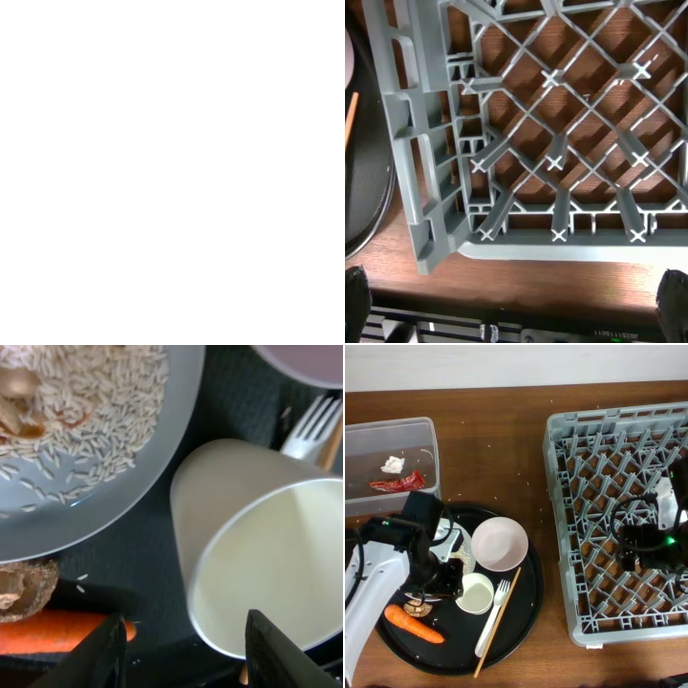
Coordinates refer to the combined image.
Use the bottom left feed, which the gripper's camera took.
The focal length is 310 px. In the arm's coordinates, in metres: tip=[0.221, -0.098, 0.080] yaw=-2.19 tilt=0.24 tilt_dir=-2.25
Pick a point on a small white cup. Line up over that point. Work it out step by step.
Small white cup: at (283, 564)
Spot straight below the gripper: (150, 507)
Error right in the picture: about 0.056 m
Error up in the picture: about -0.012 m
Picture right, in the arm's axes = (cos(yaw), sin(yaw)) = (cos(-2.19), sin(-2.19)) = (-0.580, -0.814)
Picture up, in the arm's axes = (-sin(yaw), cos(yaw)) = (0.814, -0.580)
Move = error right * picture right + error up * picture up = 0.056 * (-0.580, -0.814) + (-0.012) * (0.814, -0.580) = (-0.042, -0.039) m
Goal = tip + move = (0.221, -0.098) + (-0.042, -0.039) = (0.179, -0.137) m
Distance to move = sqrt((-0.042)^2 + (-0.039)^2) = 0.057 m
Lined up to begin with (within 0.02 m)? 0.057 >= 0.02, so no
